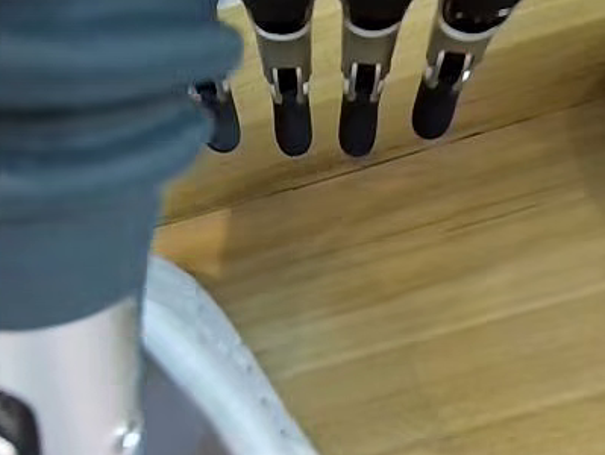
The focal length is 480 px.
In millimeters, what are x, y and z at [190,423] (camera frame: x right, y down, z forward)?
(-28, 49, 114)

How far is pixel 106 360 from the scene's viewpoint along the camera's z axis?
0.060 metres

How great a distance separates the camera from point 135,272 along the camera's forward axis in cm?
5.9

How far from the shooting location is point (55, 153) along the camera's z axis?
0.149ft

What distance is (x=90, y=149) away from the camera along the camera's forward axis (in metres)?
0.048

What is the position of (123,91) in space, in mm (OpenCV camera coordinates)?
(-18, -14, 48)

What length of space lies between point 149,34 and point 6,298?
0.032 metres

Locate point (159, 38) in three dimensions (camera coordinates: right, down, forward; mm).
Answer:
(-15, -20, 50)

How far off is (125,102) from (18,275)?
22 mm

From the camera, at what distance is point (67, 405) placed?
0.059m

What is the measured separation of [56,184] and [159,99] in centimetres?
1.5

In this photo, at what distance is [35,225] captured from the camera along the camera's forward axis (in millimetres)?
47

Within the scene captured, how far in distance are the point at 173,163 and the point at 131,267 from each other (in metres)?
0.014

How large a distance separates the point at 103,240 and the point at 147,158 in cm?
1.1

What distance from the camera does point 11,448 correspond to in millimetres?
60

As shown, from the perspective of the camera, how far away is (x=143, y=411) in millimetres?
118

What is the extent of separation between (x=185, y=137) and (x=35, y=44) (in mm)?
20

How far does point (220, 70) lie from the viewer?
2.32 inches
